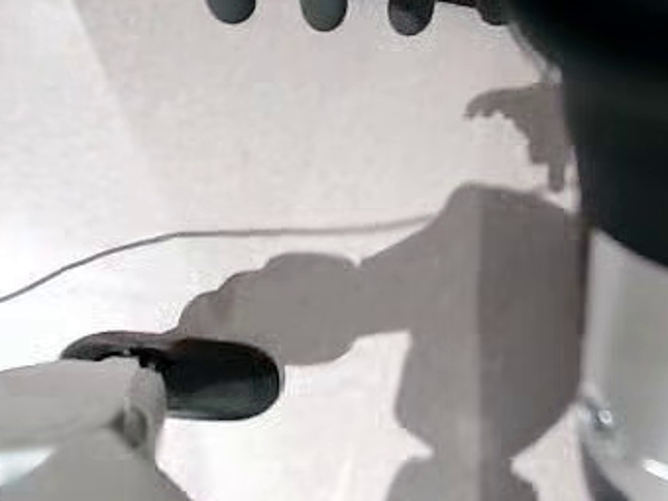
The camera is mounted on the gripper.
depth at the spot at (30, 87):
63.8 cm.
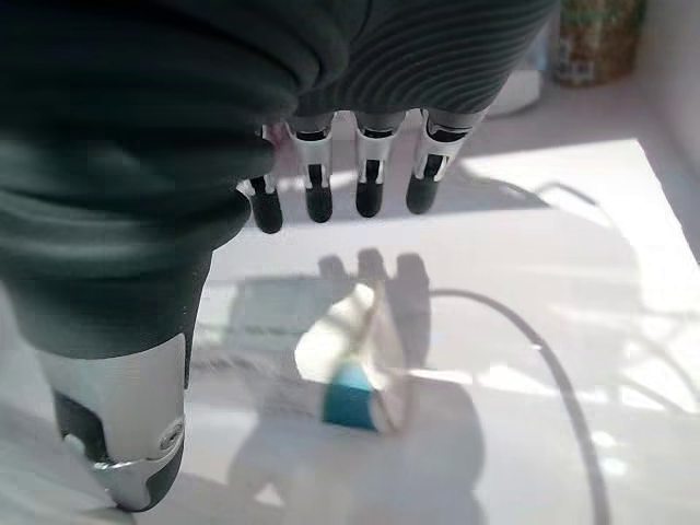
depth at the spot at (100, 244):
5.0 cm.
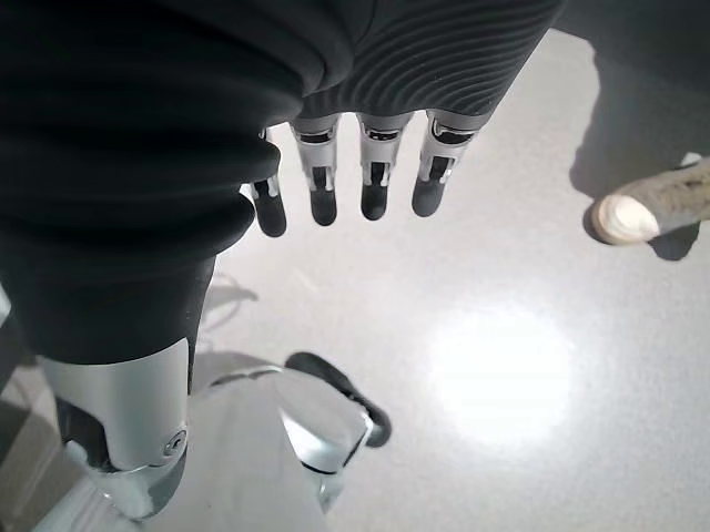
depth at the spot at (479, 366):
58.0 cm.
